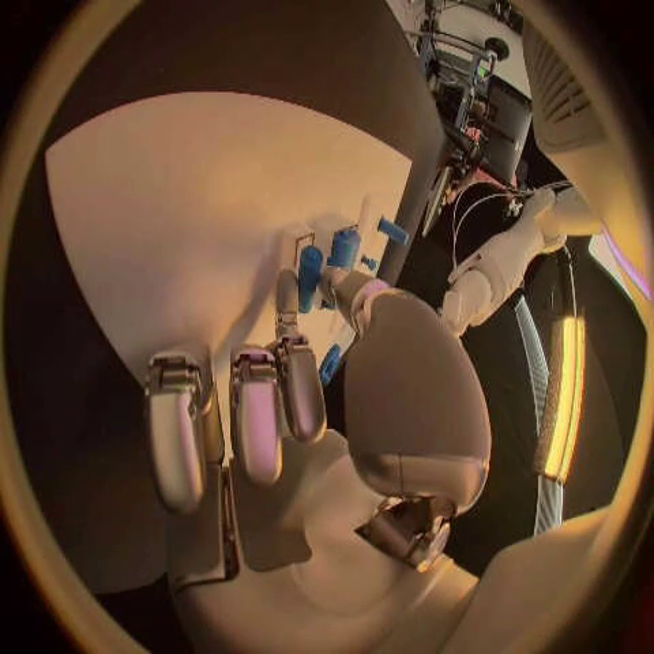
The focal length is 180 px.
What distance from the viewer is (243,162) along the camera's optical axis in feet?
0.237

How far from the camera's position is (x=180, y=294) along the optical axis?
77 mm

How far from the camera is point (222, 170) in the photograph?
0.219ft

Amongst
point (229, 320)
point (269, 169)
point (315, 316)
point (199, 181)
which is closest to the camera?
point (199, 181)

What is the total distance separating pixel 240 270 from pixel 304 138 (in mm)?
77

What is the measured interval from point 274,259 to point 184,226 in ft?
0.211

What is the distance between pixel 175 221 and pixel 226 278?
0.134 ft

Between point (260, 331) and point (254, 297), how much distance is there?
0.101 ft

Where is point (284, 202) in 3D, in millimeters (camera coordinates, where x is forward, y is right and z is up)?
(105, -24, 62)

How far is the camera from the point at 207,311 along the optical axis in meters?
0.095

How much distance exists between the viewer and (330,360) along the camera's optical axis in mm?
350

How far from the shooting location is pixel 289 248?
0.392ft

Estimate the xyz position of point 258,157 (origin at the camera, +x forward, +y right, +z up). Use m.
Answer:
(0.076, -0.033, 0.069)

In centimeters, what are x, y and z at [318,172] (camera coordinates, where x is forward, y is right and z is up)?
(11.4, -0.3, 8.7)

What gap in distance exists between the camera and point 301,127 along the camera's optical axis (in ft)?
0.279

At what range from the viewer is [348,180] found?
14.4cm

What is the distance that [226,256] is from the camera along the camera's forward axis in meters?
0.091

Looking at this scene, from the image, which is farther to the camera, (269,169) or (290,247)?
(290,247)

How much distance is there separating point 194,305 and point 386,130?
22.0 centimetres

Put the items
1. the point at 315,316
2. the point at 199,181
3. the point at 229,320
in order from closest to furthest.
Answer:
the point at 199,181 < the point at 229,320 < the point at 315,316

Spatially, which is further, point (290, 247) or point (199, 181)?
point (290, 247)

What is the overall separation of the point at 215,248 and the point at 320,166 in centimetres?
8.4

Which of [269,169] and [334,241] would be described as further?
[334,241]
